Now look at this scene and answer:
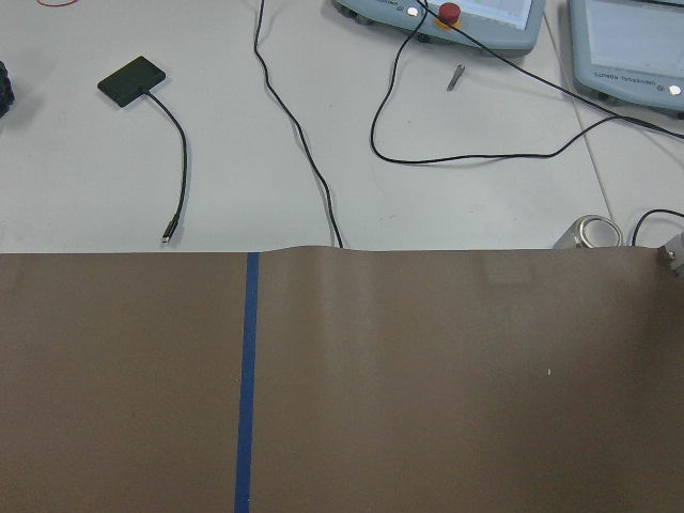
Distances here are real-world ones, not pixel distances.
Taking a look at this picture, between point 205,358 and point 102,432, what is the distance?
0.09 m

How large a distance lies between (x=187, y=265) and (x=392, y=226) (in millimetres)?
247

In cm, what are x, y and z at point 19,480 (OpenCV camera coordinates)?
(-22.2, 15.3, 34.0)

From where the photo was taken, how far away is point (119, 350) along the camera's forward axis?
38.5 cm

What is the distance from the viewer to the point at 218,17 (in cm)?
71.5

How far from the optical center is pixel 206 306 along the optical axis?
404 millimetres

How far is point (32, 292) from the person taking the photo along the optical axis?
40.2 centimetres

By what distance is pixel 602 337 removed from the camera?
0.41m

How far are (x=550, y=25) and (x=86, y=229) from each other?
70.4 cm

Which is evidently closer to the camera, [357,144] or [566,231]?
[566,231]

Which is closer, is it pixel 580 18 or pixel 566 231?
pixel 566 231

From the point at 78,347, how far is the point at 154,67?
1.367ft

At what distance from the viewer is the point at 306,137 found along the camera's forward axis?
0.62m

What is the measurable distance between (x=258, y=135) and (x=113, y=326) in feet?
1.05

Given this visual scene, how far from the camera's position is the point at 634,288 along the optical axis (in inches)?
16.94

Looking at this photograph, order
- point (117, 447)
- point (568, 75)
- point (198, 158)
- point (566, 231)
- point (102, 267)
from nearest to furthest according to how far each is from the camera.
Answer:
point (117, 447), point (102, 267), point (566, 231), point (198, 158), point (568, 75)

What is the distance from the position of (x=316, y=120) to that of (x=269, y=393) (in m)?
0.39

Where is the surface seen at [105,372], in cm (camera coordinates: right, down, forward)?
(-18.0, 8.6, 37.6)

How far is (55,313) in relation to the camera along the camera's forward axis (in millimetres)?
395

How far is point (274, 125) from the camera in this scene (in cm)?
63.0

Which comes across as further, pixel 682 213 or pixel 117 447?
pixel 682 213

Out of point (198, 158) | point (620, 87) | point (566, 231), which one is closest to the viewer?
point (566, 231)

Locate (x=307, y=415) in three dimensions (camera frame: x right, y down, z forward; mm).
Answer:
(-26, 117, 370)
